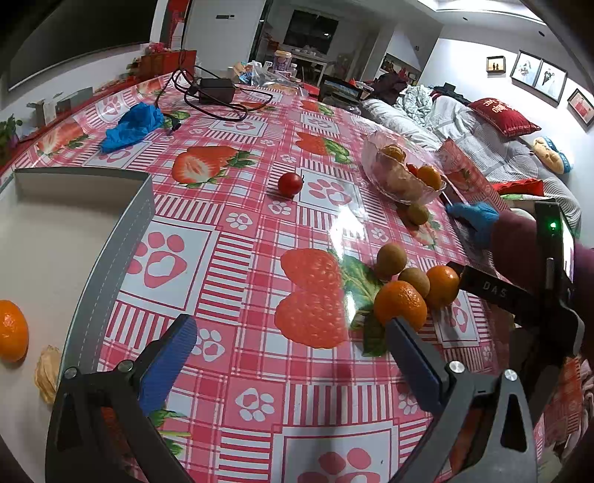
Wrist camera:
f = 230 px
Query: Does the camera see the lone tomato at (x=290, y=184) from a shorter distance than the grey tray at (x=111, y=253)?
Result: no
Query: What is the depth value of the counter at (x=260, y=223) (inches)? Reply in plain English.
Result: The range from the camera to the counter at (x=260, y=223) is 6.8 in.
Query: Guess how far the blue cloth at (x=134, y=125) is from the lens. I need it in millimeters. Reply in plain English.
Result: The blue cloth at (x=134, y=125) has a depth from the camera of 210 mm.
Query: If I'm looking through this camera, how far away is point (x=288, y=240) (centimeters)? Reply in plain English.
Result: In camera coordinates, point (x=288, y=240) has a depth of 16.9 cm.
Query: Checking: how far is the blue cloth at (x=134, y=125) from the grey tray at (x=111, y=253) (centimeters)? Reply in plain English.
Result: Going straight from the blue cloth at (x=134, y=125) to the grey tray at (x=111, y=253) covers 23.4 cm.
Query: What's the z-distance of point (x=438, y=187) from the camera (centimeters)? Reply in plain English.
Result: The z-distance from the camera to point (x=438, y=187) is 23.1 cm.
